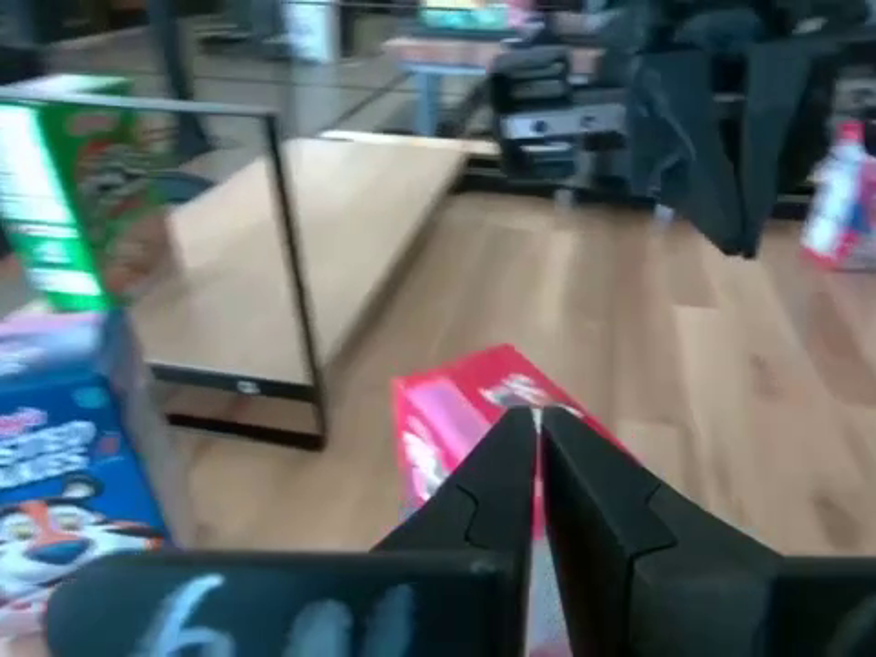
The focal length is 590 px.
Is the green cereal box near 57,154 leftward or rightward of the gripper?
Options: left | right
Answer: left
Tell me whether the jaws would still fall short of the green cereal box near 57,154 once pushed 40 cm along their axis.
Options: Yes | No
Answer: No
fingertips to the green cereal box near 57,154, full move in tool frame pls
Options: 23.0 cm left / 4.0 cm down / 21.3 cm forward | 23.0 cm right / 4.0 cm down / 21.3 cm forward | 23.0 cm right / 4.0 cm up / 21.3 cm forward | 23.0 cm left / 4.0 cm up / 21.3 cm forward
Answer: 23.0 cm left / 4.0 cm up / 21.3 cm forward
